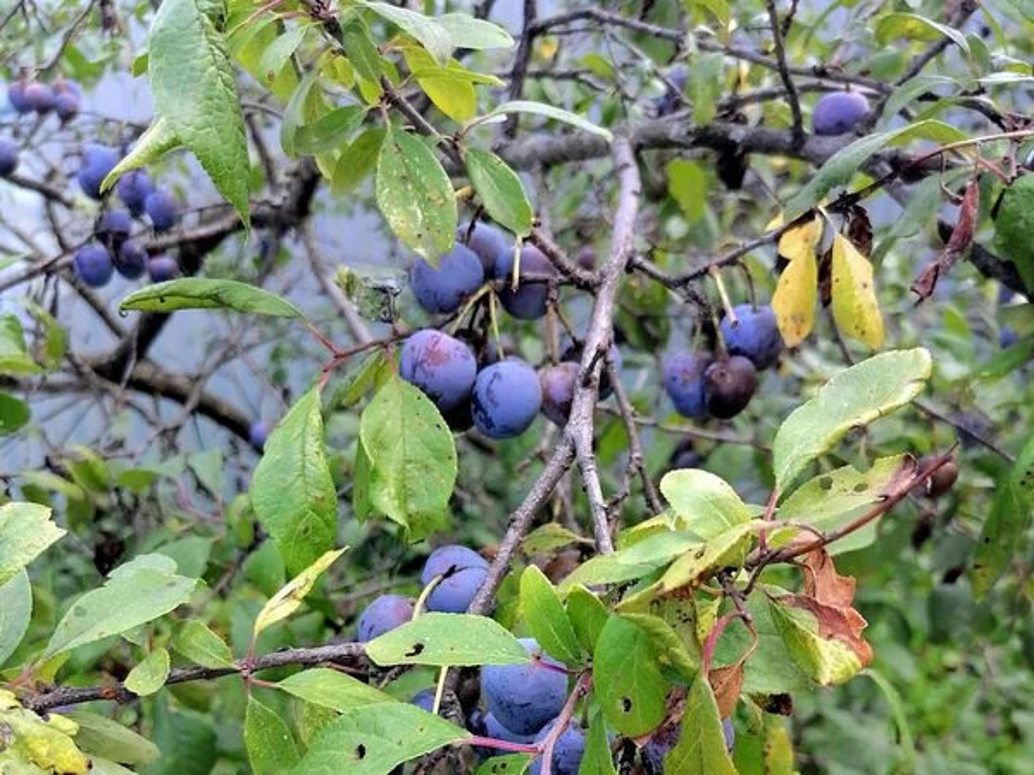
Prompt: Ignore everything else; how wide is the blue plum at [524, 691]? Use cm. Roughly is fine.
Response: approximately 2 cm

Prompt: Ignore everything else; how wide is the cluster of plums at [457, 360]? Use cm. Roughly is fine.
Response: approximately 8 cm

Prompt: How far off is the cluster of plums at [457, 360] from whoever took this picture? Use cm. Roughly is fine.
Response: approximately 53 cm

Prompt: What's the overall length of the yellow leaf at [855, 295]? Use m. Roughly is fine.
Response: approximately 0.04 m

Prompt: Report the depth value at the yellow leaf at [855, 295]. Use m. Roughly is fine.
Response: approximately 0.55 m

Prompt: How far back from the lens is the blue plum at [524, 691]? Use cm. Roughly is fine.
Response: approximately 43 cm

